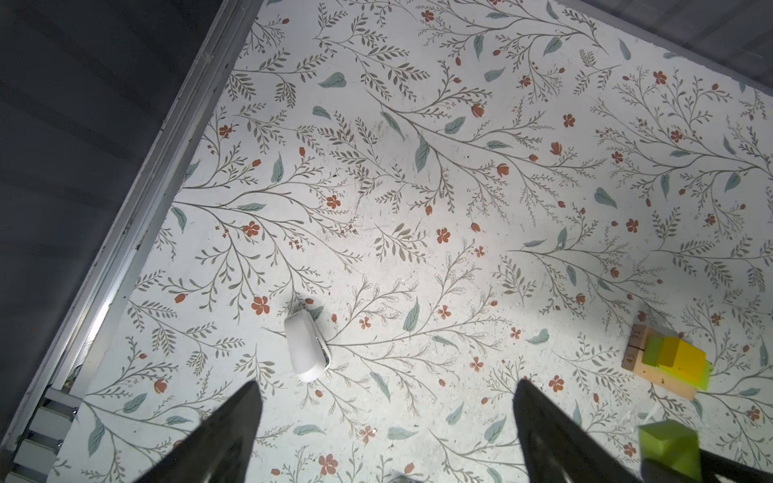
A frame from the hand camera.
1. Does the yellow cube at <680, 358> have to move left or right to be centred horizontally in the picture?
left
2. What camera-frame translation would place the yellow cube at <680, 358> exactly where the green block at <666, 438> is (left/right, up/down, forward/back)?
left: 10.8 cm / down: 1.3 cm / back: 9.2 cm
